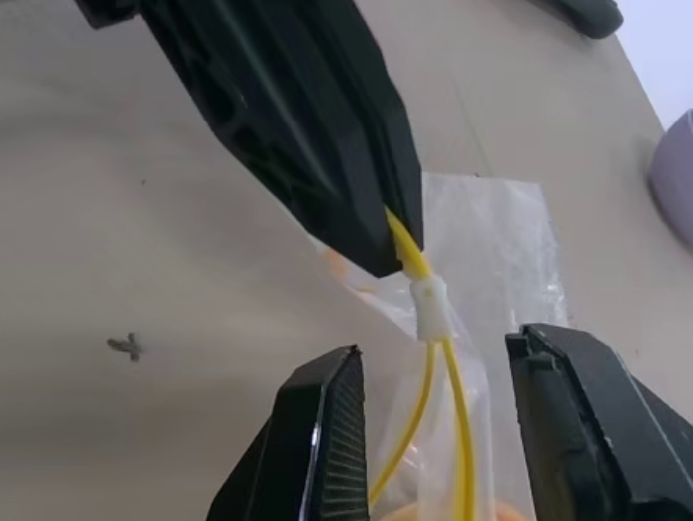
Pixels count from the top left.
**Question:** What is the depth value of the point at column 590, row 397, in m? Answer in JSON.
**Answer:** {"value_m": 0.066}

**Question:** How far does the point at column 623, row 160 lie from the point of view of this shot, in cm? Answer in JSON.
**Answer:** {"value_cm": 47.0}

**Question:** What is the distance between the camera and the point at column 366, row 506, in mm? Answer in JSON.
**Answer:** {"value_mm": 84}

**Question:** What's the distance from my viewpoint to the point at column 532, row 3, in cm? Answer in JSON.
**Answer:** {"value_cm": 49.7}

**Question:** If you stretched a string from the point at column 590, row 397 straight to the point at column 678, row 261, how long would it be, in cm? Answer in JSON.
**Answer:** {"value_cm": 43.9}

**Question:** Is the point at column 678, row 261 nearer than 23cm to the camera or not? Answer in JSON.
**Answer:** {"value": false}

